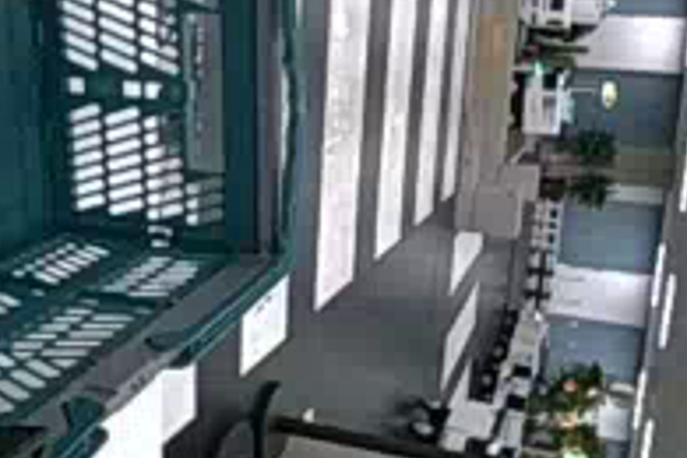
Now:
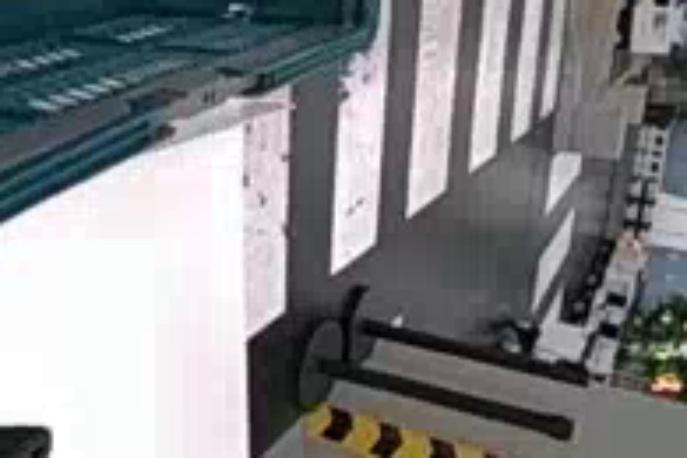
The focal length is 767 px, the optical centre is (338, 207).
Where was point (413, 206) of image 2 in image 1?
[321, 297]
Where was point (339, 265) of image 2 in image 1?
[250, 364]
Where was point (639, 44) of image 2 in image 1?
[531, 124]
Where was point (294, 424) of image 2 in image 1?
out of view
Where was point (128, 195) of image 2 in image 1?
hidden
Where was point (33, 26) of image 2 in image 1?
out of view
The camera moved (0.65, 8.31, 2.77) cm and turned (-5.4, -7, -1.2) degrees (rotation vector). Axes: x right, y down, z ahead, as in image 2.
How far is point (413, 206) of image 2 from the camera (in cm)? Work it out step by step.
Same point in image 1: (321, 297)
Lens distortion: small
Corrected for the turn = (321, 297) rotated by (5.4, 7, 1.2) degrees = (414, 225)
Shift in y = 225 − 206 = 19 px
Pixels from centre = 225 − 207 = 18 px
Depth = (focal length × move down − pixels from centre × move ahead) ÷ shift = (767 × 8.31 − 18 × 2.77) ÷ 19 = (6373.77 − 49.86) ÷ 19 = 6323.91 ÷ 19 = 332.8 cm
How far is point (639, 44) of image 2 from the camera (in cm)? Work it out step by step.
Same point in image 1: (531, 124)
Lens distortion: small
Corrected for the turn = (531, 124) rotated by (5.4, 7, 1.2) degrees = (641, 50)
Shift in y = 50 − 44 = 6 px, too small to triangulate
Depth by eye ≈ 846.5 cm
